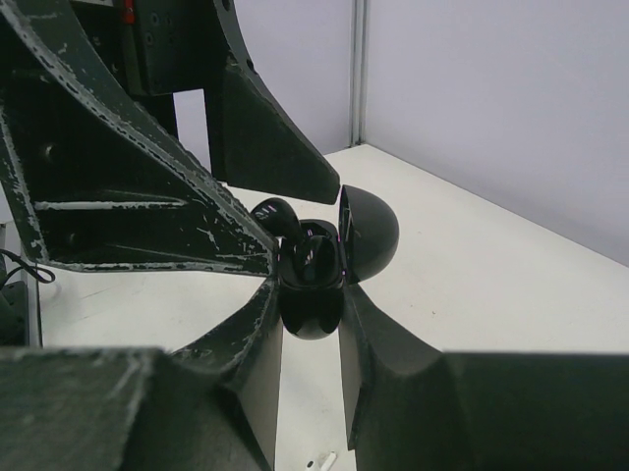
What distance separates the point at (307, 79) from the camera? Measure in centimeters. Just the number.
85.7

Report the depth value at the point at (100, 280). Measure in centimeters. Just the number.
53.2

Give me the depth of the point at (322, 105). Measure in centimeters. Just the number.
91.1

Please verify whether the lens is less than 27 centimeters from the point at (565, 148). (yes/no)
No.

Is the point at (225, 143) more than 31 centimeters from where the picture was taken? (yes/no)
No.

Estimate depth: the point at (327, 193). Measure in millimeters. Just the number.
201

